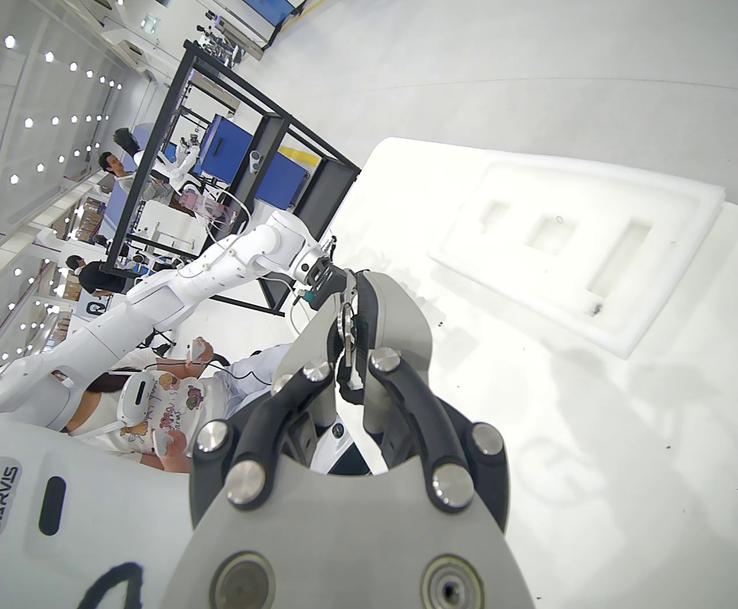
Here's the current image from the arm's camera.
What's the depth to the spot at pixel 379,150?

72 cm.

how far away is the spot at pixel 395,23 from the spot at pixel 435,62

88 cm.

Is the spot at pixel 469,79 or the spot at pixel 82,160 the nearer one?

The spot at pixel 469,79.

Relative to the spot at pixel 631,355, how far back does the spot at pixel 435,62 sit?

132 cm.

